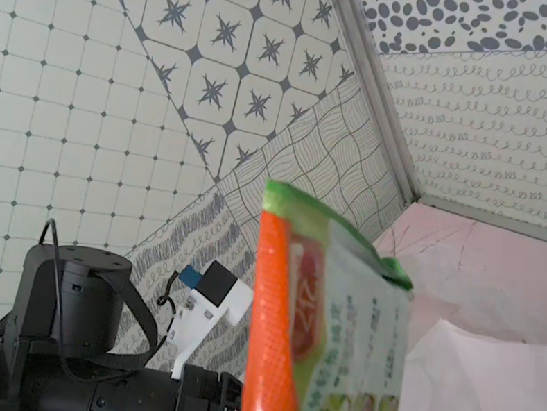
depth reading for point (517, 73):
620 millimeters
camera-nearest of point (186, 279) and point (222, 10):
point (186, 279)
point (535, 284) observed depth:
653 millimeters
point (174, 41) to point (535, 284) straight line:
577 millimeters
